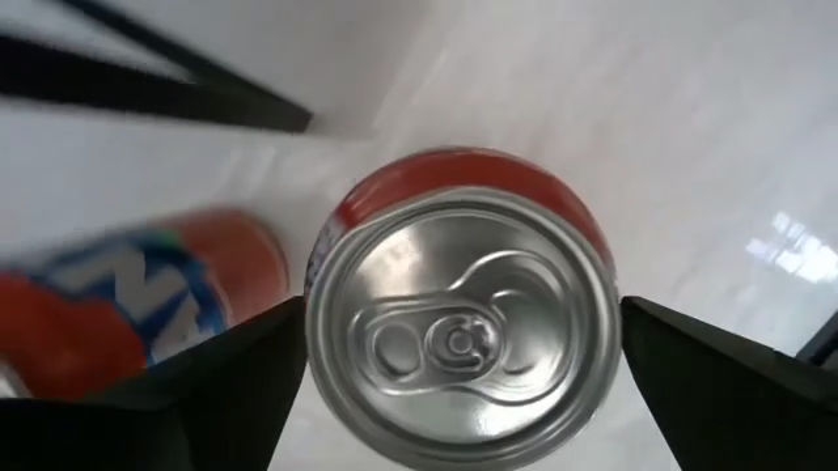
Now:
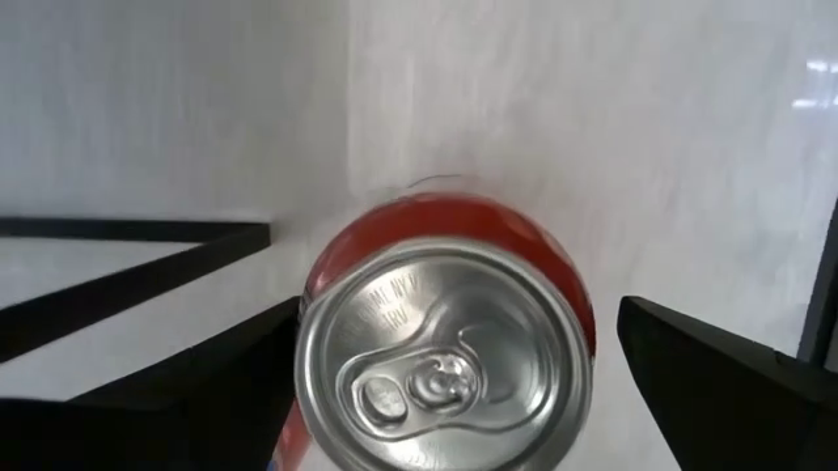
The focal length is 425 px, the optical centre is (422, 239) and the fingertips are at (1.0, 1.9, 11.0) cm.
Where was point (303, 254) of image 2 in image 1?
[330, 157]
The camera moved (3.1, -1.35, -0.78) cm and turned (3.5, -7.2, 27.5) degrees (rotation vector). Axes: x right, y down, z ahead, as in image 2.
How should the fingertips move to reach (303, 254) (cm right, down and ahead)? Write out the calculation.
Same point in image 1: (330, 157)
Lens distortion: small
Corrected for the turn = (330, 157) rotated by (-3.5, 7.2, -27.5) degrees = (363, 222)
Shift in x = 363 − 303 = 60 px
Pixels from centre = 363 − 422 = -59 px
Depth = (focal length × move right − pixels from centre × move ahead) / shift = (425 × 3.1 − (-59) × (-0.78)) / 60 = (1317.5 − 46.02) / 60 = 1271.48 / 60 = 21.2 cm
Right of the camera = (x − centre x) × depth / focal length = (303 − 422) × 21.2 / 425 = -5.9 cm
Down from the camera = (y − centre y) × depth / focal length = (254 − 239) × 21.2 / 425 = 0.7 cm
Offset = (right, down, depth) − fingertips = (-5.9, 0.7, 21.2) − (1.0, 1.9, 11.0) = (-6.9, -1.2, 10.2) cm
Would closing now pinch that exact spot? no
